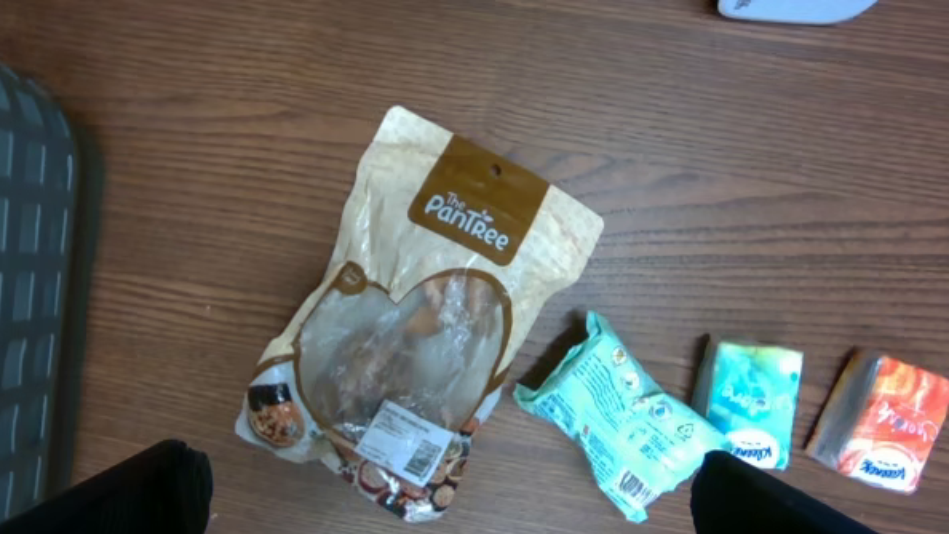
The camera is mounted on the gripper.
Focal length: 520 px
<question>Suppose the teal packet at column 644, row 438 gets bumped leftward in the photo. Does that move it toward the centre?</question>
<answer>yes</answer>
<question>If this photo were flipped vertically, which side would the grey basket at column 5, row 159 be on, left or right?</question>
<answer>left</answer>
